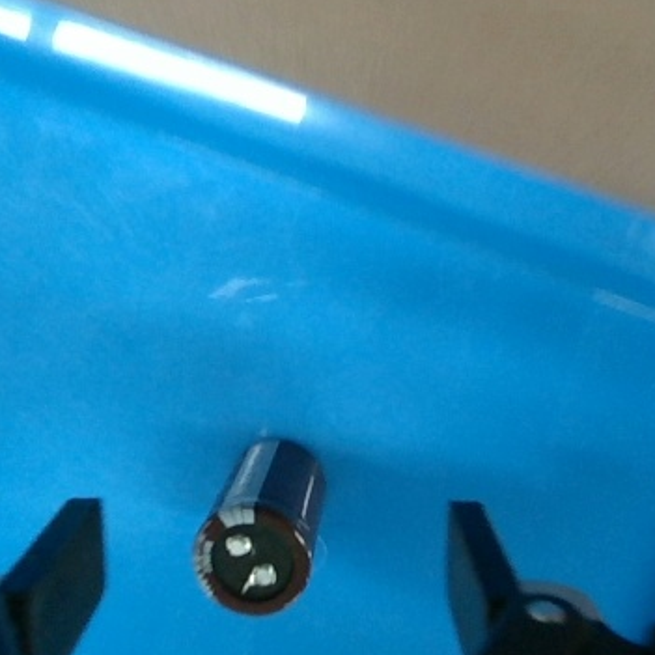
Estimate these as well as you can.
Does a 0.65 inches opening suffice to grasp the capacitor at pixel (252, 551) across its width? no
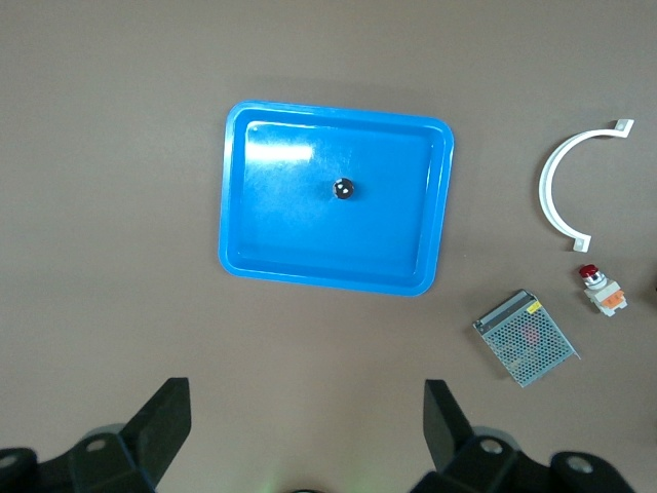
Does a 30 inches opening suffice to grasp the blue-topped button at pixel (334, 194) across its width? yes
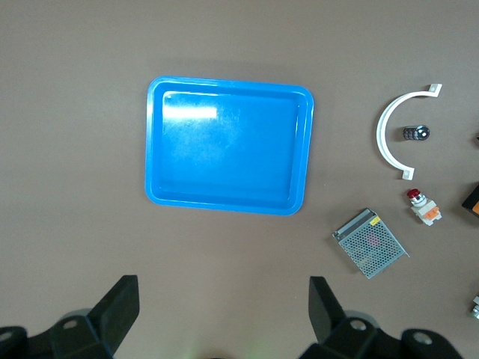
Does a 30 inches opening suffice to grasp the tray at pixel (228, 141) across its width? yes
